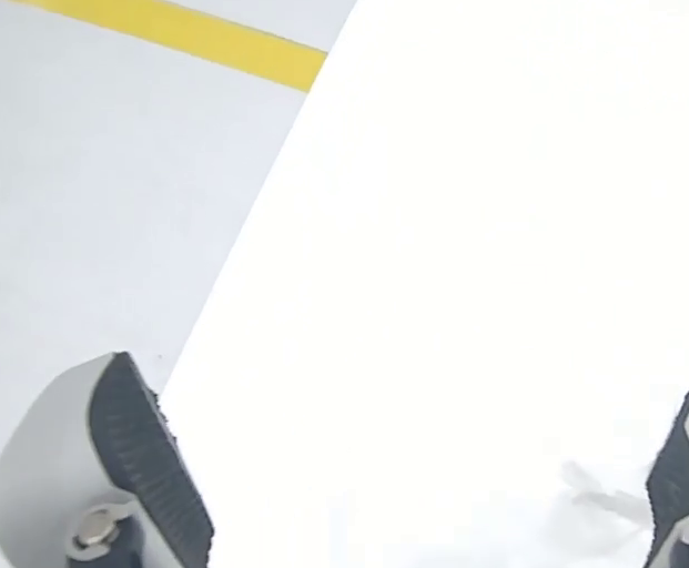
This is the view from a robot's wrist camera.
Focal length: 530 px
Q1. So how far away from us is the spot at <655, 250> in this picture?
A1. By my estimate, the spot at <655, 250> is 11.9 in from the camera.

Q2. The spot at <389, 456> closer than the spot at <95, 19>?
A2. Yes.

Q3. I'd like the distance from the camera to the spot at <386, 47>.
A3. The distance from the camera to the spot at <386, 47> is 14.2 in.

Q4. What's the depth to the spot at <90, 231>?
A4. Relative to the camera, the spot at <90, 231> sits at a depth of 37.7 in.

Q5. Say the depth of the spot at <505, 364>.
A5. By my estimate, the spot at <505, 364> is 11.2 in from the camera.

